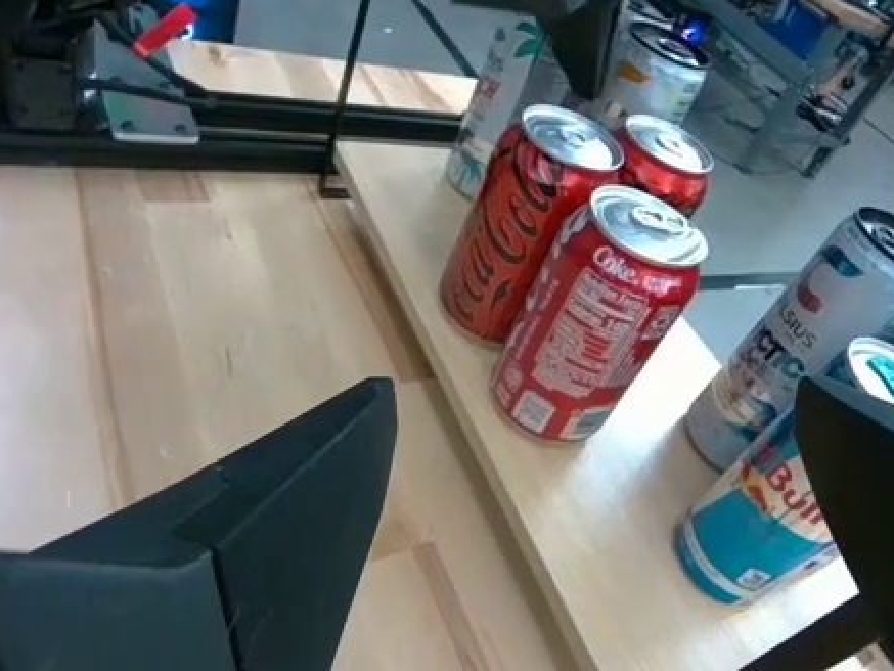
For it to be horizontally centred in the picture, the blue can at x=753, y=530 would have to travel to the left.
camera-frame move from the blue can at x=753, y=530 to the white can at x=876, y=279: 5.7 centimetres to the right, 10.8 centimetres up and 0.8 centimetres forward
